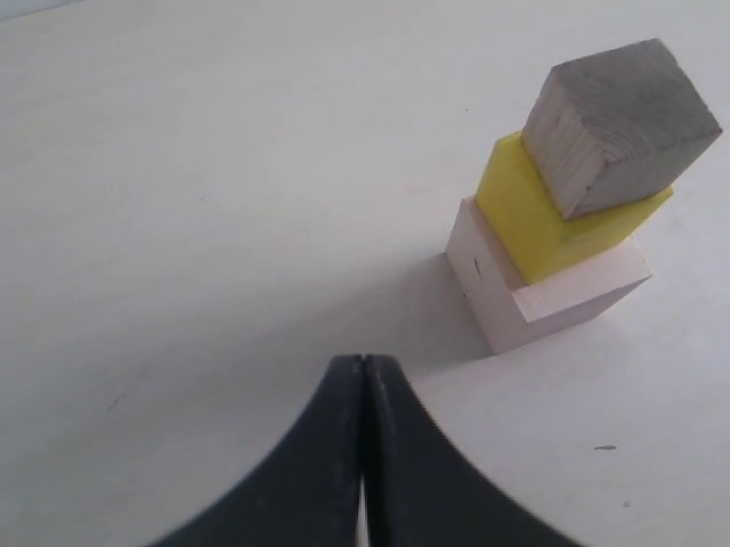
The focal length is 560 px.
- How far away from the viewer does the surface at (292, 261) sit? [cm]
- About 39.8 centimeters.
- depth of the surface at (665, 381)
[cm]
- Estimated at 36.4 centimeters.
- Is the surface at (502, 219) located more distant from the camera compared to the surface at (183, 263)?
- nope
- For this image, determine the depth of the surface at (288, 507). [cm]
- I'd estimate 6.5 centimeters.
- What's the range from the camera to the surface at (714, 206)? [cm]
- The surface at (714, 206) sits about 41.7 centimeters away.
